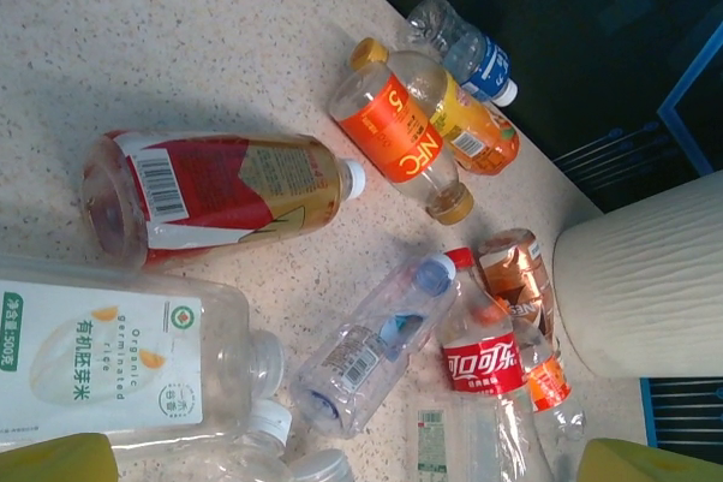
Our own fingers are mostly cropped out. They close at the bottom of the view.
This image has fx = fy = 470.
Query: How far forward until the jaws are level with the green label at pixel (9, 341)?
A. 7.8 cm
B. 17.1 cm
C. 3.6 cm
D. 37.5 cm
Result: A
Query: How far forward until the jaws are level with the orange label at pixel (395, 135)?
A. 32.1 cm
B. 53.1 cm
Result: A
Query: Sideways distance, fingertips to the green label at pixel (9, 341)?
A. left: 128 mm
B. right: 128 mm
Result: A
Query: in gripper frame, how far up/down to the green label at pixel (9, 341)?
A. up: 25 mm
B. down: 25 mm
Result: B
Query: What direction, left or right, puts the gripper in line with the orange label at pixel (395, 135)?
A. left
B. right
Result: B
